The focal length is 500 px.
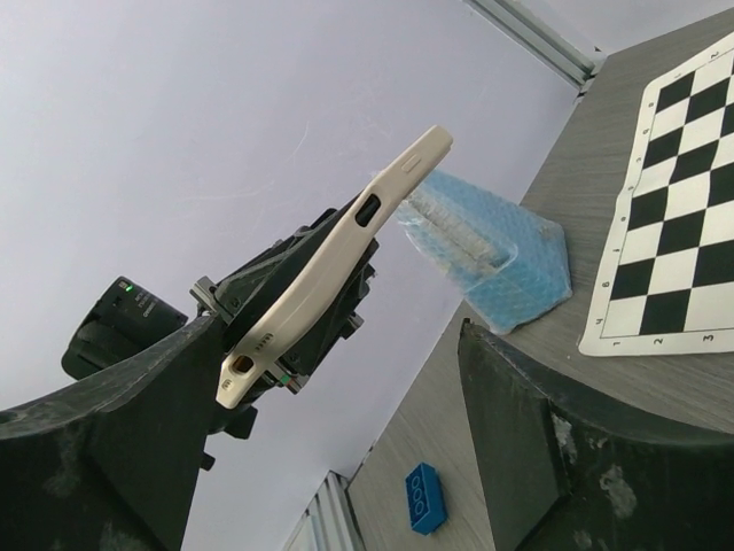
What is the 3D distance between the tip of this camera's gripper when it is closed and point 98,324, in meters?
0.216

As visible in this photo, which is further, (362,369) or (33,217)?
(362,369)

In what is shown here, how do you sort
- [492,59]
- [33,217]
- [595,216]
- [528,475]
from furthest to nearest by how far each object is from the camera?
1. [492,59]
2. [33,217]
3. [595,216]
4. [528,475]

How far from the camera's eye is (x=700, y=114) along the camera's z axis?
0.467 m

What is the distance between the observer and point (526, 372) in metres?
0.103

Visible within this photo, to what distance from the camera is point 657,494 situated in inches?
2.21

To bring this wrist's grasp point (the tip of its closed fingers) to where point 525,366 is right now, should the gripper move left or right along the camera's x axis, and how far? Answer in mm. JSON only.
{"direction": "right", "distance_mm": 43}

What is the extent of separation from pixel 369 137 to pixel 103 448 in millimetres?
675

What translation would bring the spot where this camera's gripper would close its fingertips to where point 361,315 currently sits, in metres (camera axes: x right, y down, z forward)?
(0.000, 0.043, 0.607)

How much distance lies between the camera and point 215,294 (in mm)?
254

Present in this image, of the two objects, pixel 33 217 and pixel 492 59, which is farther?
pixel 492 59

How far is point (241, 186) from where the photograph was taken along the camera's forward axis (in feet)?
2.238

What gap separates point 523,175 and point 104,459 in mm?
775

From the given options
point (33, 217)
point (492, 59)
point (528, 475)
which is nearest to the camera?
point (528, 475)

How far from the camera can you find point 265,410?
2.445ft

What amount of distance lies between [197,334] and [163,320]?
0.677 ft

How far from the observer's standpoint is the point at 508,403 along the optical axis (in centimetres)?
10.6

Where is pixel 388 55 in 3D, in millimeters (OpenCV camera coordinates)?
(29, -309, 697)

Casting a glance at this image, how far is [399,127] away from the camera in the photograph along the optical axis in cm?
71.8

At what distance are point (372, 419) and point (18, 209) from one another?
0.580 m

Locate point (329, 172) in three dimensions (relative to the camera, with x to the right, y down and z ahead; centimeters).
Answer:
(-5.4, -14.6, 70.6)

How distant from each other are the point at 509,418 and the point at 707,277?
1.147ft

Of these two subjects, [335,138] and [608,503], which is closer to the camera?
[608,503]

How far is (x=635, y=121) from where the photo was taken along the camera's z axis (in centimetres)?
55.1

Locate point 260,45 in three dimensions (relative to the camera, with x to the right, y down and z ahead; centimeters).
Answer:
(-14.2, -30.8, 65.7)

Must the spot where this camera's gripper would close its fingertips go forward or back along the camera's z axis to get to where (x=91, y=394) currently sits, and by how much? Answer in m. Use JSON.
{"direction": "back", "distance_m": 0.062}

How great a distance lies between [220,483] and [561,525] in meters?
0.768
